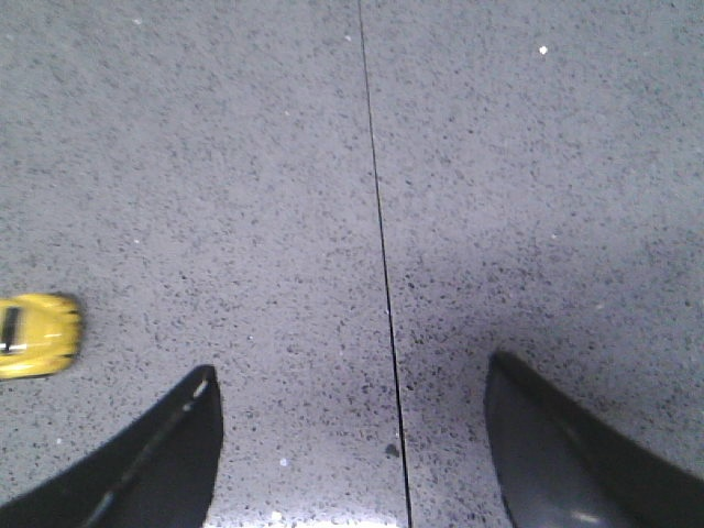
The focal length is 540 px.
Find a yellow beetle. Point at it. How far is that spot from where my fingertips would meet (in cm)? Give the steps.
Where the fingertips would meet: pixel (362, 400), depth ≈ 11.7 cm
Yellow beetle: pixel (40, 323), depth ≈ 29.7 cm
Forward = object depth - fingertip depth = 29.7 - 11.7 = 18.0 cm
Right of the fingertips ≈ -17.1 cm
Down from the fingertips ≈ 0.8 cm
Straight-line distance = sqrt(forward^2 + right^2 + down^2) = sqrt(18.0^2 + (-17.1)^2 + 0.8^2) = 24.8 cm
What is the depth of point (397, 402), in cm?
28.8
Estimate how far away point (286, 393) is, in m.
0.29
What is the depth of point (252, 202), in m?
0.33
